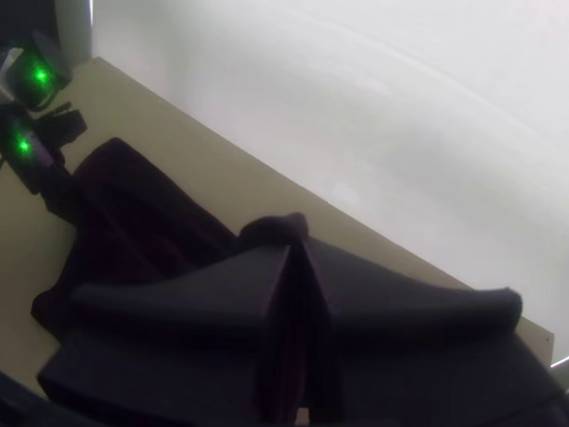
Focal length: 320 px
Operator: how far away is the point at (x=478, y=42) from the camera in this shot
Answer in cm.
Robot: 31.7 centimetres, roughly.
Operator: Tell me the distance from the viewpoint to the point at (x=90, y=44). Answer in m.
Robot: That's 0.951 metres.
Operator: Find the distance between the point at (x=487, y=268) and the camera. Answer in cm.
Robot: Maybe 53.8 centimetres.
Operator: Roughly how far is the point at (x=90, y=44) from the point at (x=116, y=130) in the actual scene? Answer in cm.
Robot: Straight line: 79.1 centimetres.
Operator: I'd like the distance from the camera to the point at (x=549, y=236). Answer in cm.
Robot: Roughly 41.6 centimetres.
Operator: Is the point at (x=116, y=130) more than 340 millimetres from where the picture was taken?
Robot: yep
